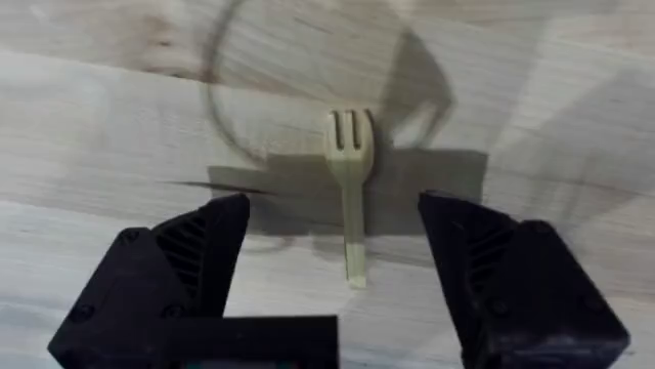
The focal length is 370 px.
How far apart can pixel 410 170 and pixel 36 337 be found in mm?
305

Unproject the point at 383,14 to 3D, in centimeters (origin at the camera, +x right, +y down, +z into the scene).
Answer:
(2.3, -7.2, 16.5)

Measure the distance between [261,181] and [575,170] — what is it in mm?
165

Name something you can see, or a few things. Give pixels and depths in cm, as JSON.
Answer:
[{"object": "fork", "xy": [351, 185], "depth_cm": 19.8}]

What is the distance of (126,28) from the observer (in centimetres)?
17.5

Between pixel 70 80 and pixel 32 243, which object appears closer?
pixel 70 80

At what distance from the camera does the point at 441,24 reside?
0.17m

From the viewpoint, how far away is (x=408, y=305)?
0.793 ft

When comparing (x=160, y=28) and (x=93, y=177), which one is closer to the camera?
(x=160, y=28)

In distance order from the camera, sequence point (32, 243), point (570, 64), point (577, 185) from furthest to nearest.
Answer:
1. point (32, 243)
2. point (577, 185)
3. point (570, 64)

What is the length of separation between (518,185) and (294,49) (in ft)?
0.44

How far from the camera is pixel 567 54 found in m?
0.17

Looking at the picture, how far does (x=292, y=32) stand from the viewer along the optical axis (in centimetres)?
17.1

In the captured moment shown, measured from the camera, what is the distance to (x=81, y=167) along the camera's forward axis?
21.1 centimetres

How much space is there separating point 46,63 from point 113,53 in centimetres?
3.6

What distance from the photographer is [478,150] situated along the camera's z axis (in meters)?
0.19

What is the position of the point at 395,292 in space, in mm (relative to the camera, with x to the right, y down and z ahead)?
(40, 72, 237)

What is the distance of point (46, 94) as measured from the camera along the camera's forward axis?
192 mm
